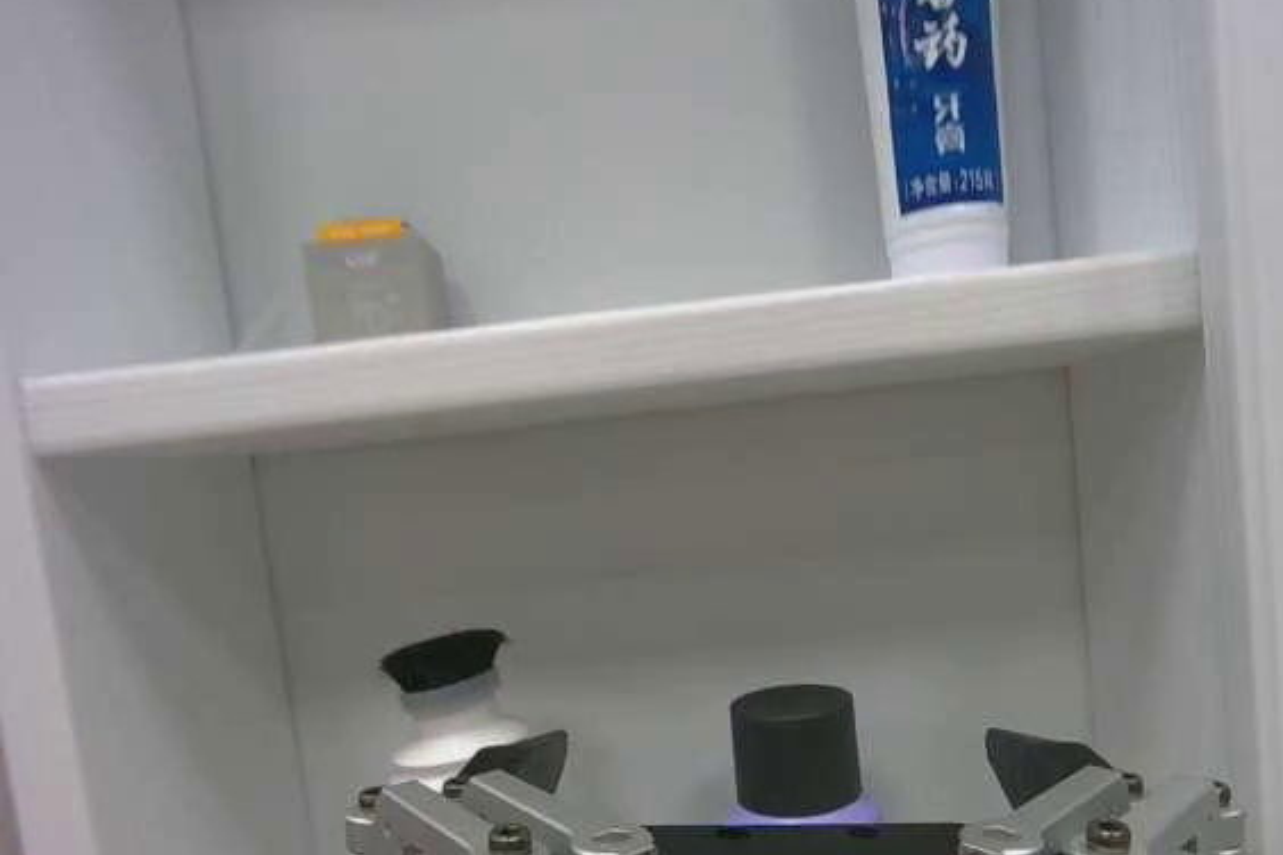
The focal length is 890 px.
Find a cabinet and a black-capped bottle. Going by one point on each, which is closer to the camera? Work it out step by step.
Cabinet: at (617, 351), depth ≈ 19.3 cm
Black-capped bottle: at (795, 746), depth ≈ 22.5 cm
Depths: 19.3 < 22.5
Closer to the camera: cabinet
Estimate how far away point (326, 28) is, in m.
0.274
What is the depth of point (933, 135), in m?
0.231
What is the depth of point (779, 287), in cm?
28.1
